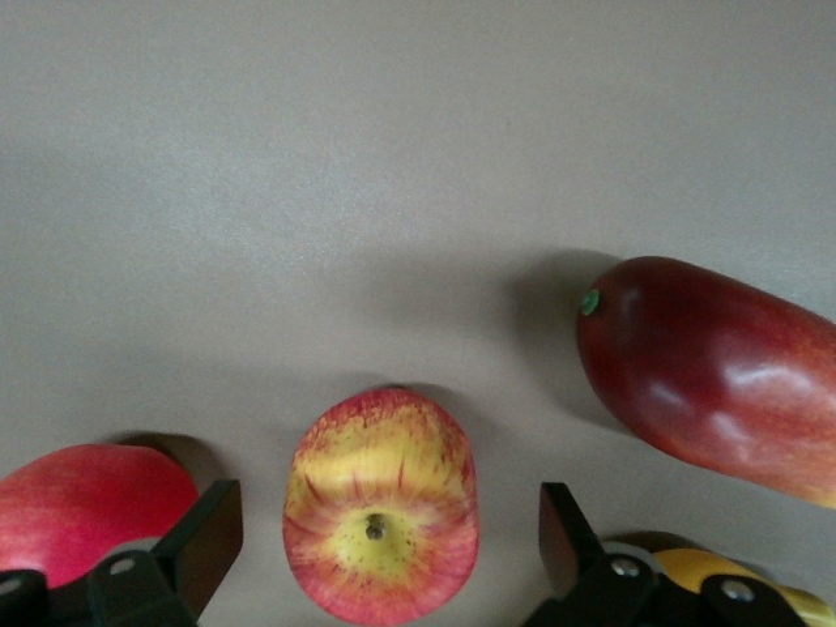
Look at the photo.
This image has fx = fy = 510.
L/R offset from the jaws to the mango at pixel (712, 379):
Right: 9.9 cm
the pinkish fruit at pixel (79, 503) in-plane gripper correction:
Left: 10.2 cm / up: 0.2 cm
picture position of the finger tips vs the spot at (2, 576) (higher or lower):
Higher
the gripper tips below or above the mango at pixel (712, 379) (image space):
Below
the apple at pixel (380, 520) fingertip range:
0.8 cm
